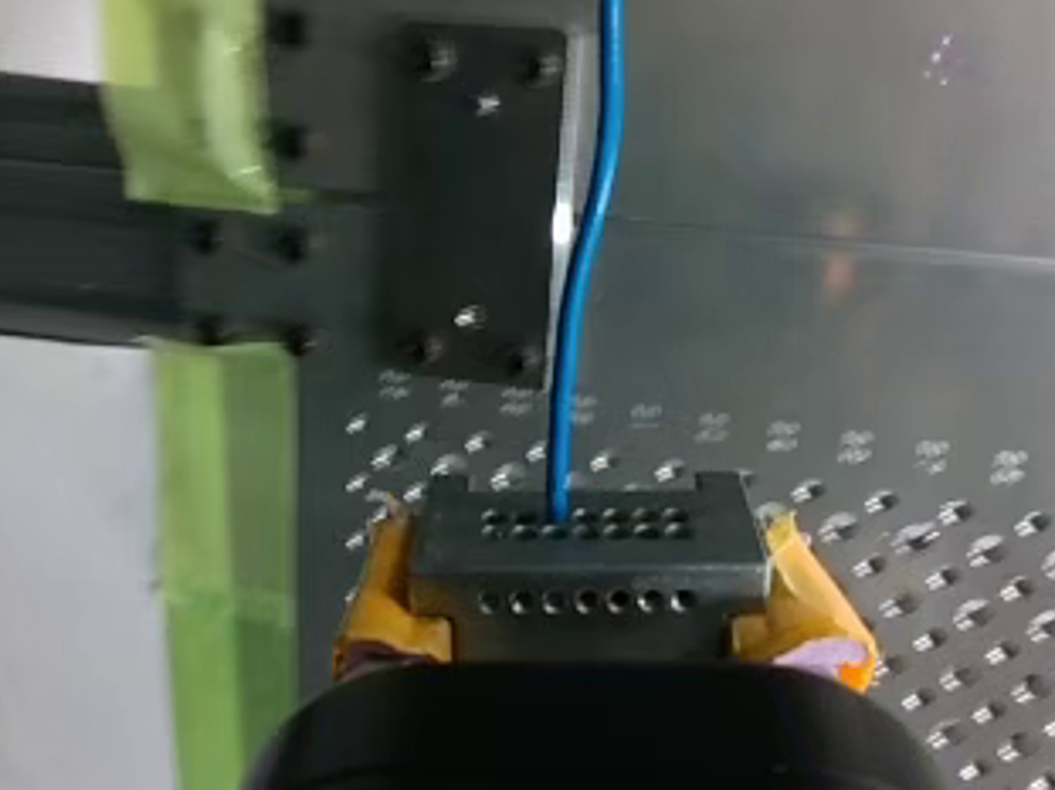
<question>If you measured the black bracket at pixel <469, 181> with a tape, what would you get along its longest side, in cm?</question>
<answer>Looks like 9.9 cm.</answer>
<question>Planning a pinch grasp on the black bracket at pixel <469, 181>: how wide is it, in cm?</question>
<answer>About 5.4 cm.</answer>
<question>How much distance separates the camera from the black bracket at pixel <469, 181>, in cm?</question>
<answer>Its depth is about 28.9 cm.</answer>
